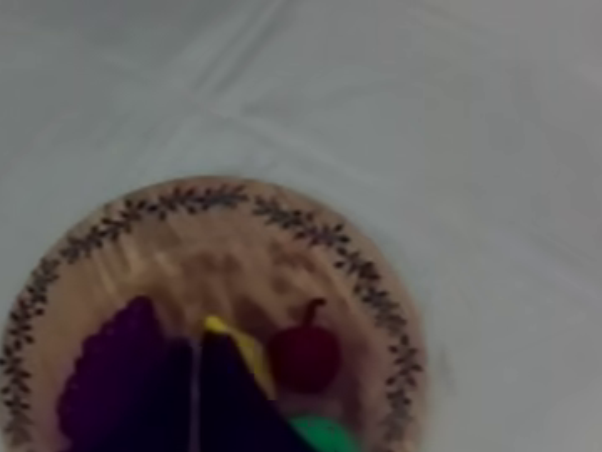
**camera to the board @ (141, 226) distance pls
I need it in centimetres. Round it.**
About 47 centimetres from the camera.

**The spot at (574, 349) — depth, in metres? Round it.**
About 0.45 metres from the camera.

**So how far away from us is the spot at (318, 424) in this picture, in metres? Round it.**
The spot at (318, 424) sits about 0.39 metres away.

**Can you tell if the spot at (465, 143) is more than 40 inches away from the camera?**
no

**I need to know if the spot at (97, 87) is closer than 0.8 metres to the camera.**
yes

